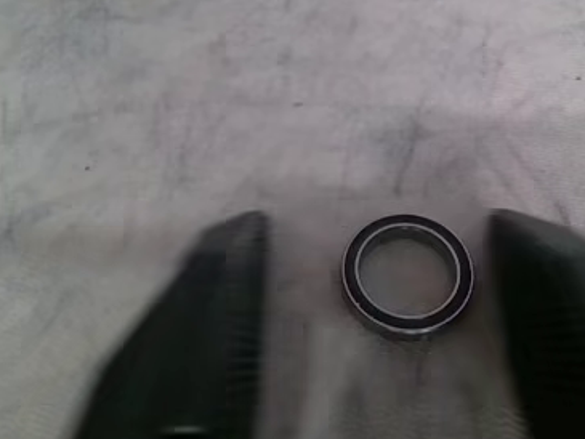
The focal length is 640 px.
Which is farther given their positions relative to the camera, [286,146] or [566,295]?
[286,146]

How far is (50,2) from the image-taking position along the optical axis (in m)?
0.14

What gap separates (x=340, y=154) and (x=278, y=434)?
0.158 ft

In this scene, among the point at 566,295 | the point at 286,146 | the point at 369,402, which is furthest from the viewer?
the point at 286,146

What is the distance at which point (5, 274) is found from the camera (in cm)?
10.4

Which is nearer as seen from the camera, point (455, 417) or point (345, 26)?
point (455, 417)

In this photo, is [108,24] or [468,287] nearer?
[468,287]

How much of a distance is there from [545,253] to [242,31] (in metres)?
0.08

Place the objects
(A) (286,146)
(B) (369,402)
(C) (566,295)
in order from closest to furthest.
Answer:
(C) (566,295) < (B) (369,402) < (A) (286,146)

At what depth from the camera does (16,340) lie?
98 mm

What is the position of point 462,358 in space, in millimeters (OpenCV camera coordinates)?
(25, 20, 93)

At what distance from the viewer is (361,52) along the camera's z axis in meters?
0.12

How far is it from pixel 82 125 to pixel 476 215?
0.239 ft

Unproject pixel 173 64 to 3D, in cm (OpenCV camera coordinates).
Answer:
(-2.3, -3.1, 12.5)

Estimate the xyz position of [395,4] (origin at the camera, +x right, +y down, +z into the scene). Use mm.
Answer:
(22, -46, 131)

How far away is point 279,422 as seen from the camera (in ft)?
0.30

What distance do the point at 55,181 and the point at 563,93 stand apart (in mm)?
95

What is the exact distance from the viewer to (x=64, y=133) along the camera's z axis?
117 mm

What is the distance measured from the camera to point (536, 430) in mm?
79

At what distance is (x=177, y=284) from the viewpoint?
0.257 ft

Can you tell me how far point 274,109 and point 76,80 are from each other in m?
0.04

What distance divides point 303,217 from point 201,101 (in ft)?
0.10

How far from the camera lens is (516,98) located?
0.382 ft
